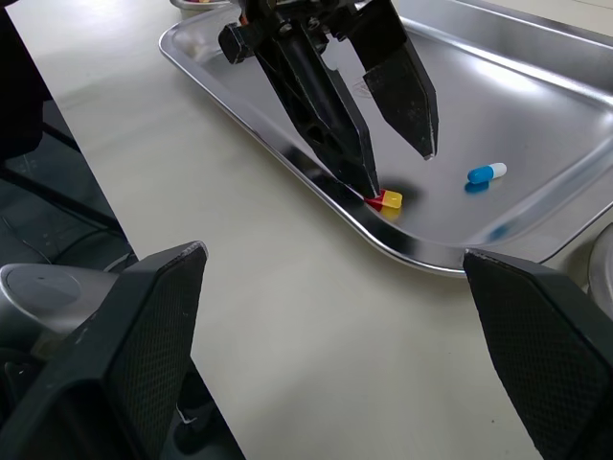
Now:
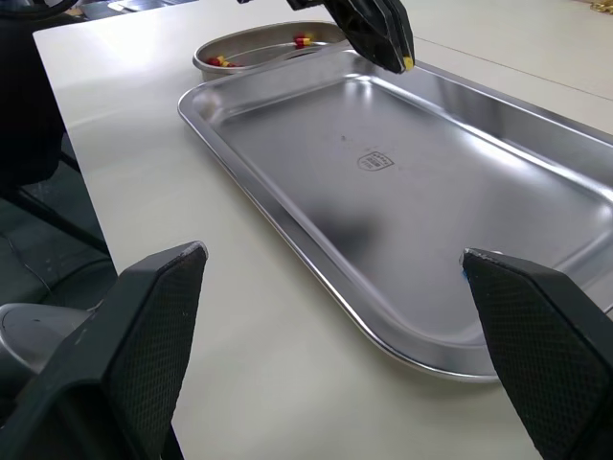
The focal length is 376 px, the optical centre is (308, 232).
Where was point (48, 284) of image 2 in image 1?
[48, 257]
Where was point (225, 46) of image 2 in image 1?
out of view
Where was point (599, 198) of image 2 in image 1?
[602, 106]
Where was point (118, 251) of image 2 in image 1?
[114, 192]
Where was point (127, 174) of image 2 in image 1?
[115, 119]
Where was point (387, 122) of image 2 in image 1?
hidden
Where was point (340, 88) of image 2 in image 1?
hidden
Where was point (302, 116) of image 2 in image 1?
hidden
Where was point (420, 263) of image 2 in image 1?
[423, 179]
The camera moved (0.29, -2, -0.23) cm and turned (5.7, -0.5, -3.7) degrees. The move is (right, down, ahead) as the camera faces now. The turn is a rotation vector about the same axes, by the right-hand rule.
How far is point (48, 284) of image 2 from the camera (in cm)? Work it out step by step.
Same point in image 1: (48, 257)
Lens distortion: small
Without the rotation = (48, 257) rotated by (-5.7, 0.5, 3.7) degrees = (48, 278)
Shift in y = 278 - 284 = -6 px, too small to triangulate
Depth by eye ≈ 113.2 cm
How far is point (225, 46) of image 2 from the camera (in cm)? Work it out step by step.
Same point in image 1: out of view, so can't triangulate
Depth by eye ≈ 41.8 cm
